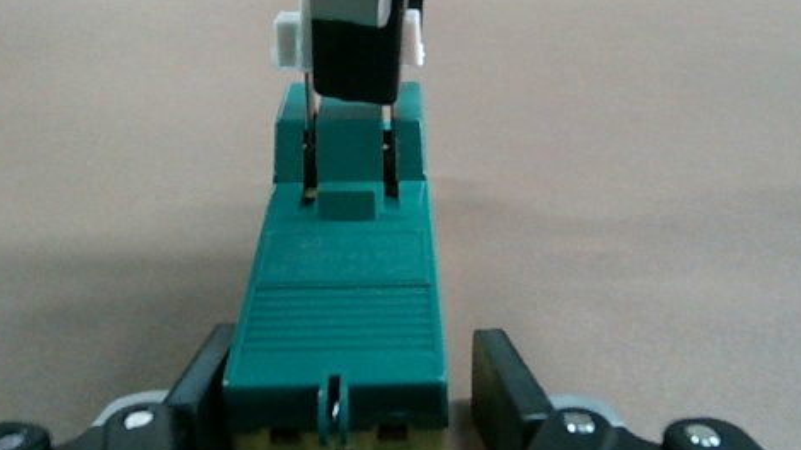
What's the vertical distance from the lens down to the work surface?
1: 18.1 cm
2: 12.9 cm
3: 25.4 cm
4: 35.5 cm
2
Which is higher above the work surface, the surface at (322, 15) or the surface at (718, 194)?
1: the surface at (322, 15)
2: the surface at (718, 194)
1
